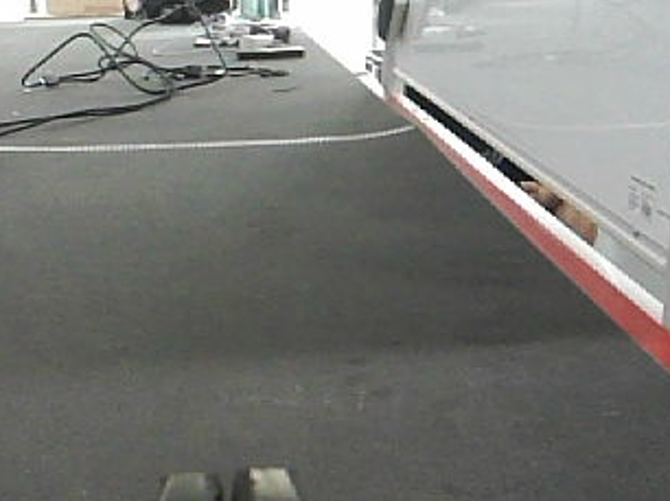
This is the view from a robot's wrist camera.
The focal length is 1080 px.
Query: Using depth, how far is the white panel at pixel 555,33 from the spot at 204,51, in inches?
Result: I get 59.5 in.
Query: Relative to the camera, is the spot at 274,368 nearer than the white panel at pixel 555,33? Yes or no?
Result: yes
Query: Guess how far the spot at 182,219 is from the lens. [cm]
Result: I'd say 103.7 cm.
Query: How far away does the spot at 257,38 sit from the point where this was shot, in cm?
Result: Roughly 255.7 cm from the viewpoint.
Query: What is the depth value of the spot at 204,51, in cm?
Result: About 244.3 cm from the camera.
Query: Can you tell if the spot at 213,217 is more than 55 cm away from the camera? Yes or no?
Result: yes
